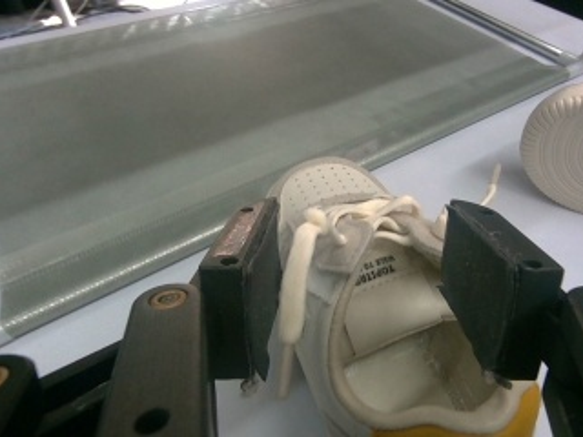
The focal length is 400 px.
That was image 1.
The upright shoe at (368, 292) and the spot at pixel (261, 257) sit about 6.6 cm from each other.
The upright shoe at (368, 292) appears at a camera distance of 14.0 cm.
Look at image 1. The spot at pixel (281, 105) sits 29.6 cm from the camera.
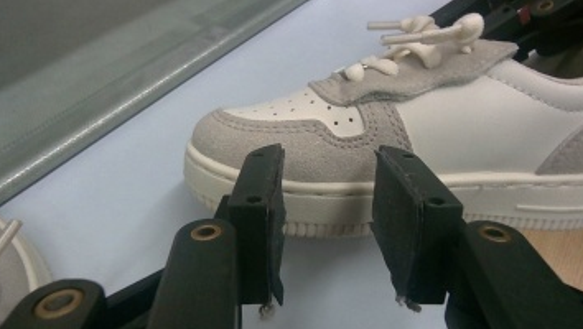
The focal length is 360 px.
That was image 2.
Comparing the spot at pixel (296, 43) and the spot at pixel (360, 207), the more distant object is the spot at pixel (296, 43).
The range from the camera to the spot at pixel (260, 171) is 8.1 cm.
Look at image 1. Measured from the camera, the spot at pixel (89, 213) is 22.7 cm away.
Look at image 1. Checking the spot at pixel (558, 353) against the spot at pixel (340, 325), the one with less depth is the spot at pixel (558, 353).
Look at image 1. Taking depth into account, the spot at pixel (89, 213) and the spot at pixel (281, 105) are 14.9 cm apart.
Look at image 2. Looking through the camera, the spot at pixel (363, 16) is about 26.9 cm away.
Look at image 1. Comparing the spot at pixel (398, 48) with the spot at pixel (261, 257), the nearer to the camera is the spot at pixel (261, 257).
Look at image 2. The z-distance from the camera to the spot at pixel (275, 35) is 25.1 cm.
